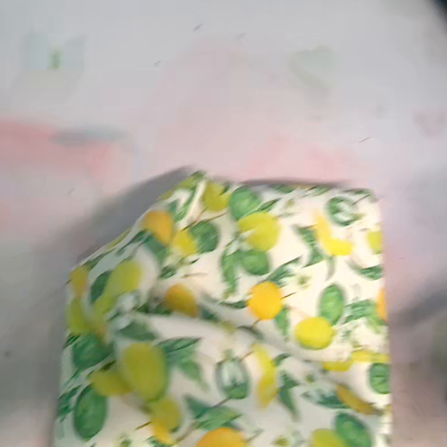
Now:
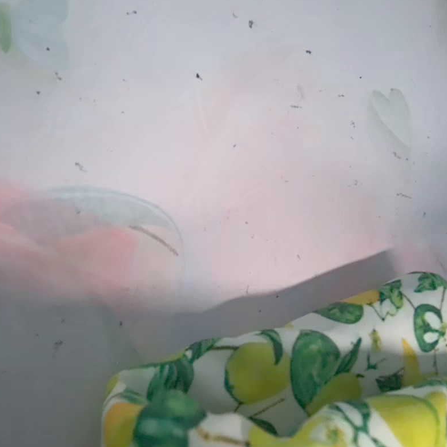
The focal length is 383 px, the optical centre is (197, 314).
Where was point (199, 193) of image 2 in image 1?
[153, 125]
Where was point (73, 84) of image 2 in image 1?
[88, 79]
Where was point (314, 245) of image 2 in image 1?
[230, 150]
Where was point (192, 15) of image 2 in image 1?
[158, 32]
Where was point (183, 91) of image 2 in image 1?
[148, 73]
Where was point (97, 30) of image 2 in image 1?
[103, 51]
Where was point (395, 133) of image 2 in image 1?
[316, 77]
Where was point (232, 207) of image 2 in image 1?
[173, 131]
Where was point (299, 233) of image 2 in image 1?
[219, 144]
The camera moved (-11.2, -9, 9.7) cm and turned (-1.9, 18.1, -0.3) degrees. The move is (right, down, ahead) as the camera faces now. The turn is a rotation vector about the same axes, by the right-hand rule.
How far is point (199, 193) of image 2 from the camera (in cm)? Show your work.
Match in image 1: (153, 125)
Lens distortion: small, but non-square pixels can throw off triangulation
Depth ≈ 14.3 cm
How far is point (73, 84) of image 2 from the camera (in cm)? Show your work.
Match in image 1: (88, 79)
Lens distortion: small, but non-square pixels can throw off triangulation
Depth ≈ 12.8 cm
